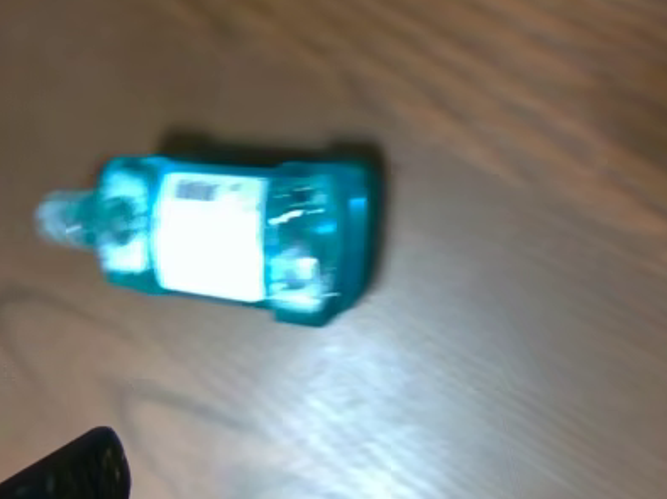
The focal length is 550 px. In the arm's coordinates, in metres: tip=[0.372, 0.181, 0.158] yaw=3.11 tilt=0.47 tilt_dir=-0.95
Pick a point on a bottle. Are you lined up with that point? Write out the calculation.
Bottle: pixel (246, 235)
Going straight down, the gripper lands at: (495, 316)
Gap right in the picture ≈ -0.105 m
Gap up in the picture ≈ 0.037 m
Picture right, in the arm's axes = (cos(yaw), sin(yaw)) = (cos(3.11), sin(3.11)) = (-1.000, 0.032)
Picture up, in the arm's axes = (-sin(yaw), cos(yaw)) = (-0.032, -1.000)
Move = gap right * picture right + gap up * picture up = -0.105 * (-1.000, 0.032) + 0.037 * (-0.032, -1.000) = (0.104, -0.040) m
Goal = tip + move = (0.372, 0.181) + (0.104, -0.040) = (0.476, 0.141) m
Distance to move = sqrt(0.104^2 + (-0.040)^2) = 0.111 m
Lined up (within 0.02 m)? 0.111 >= 0.02, so no
